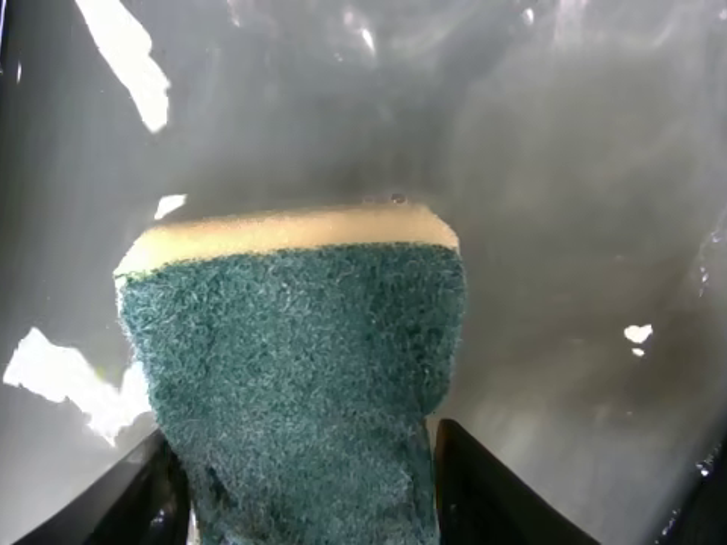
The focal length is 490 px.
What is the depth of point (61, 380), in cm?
10.9
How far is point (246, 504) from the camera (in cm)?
8.1
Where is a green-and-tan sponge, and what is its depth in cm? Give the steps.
Location: (293, 309)
Edge pixels: (147, 374), (450, 374)
Size in the image = 450 - 147 = 303 px
Physical size ~ 4.6 cm
Distance = focal length * physical size / size in the image = 490 * 4.6 / 303 = 7.4 cm
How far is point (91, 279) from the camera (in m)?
0.103
